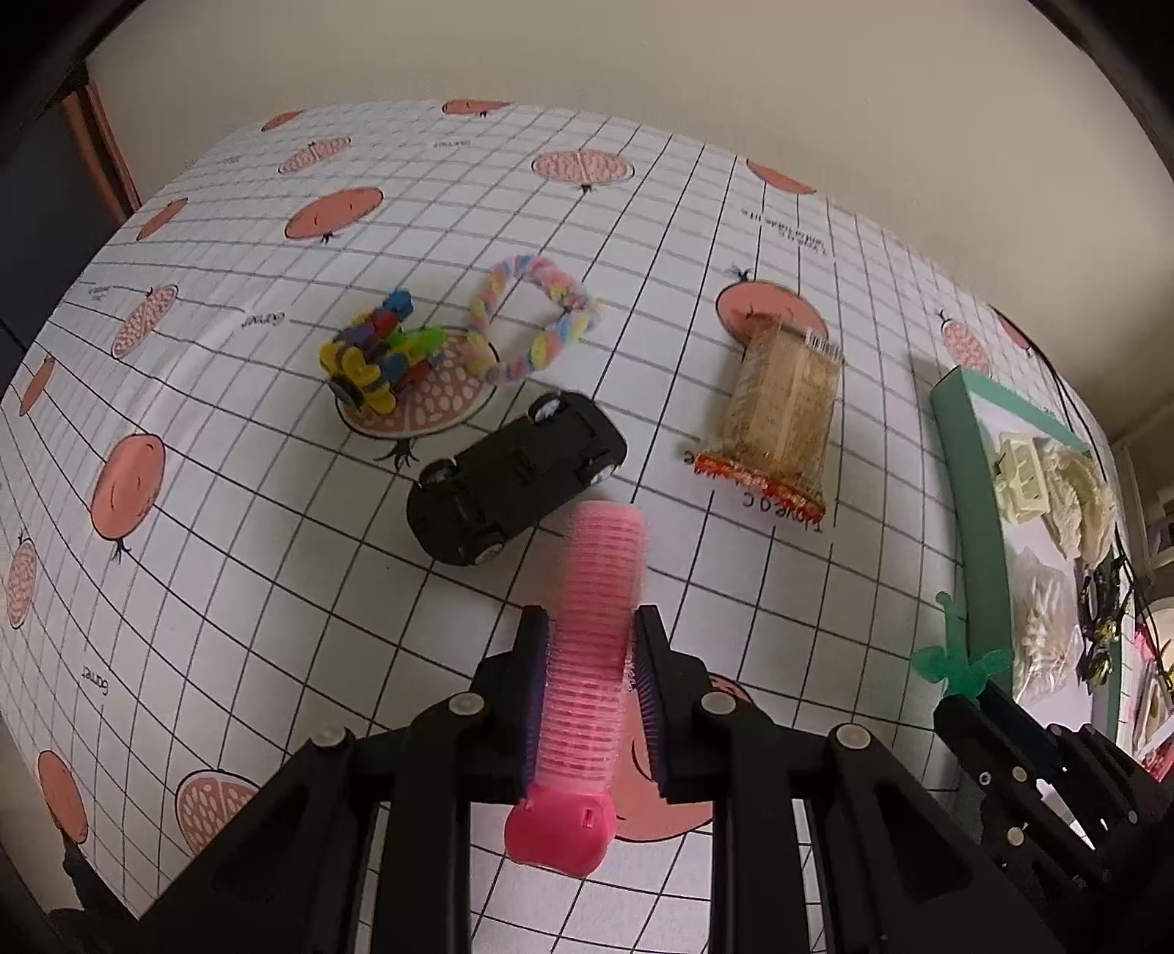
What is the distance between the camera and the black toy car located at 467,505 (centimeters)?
13.7

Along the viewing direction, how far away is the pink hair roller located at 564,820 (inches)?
3.8

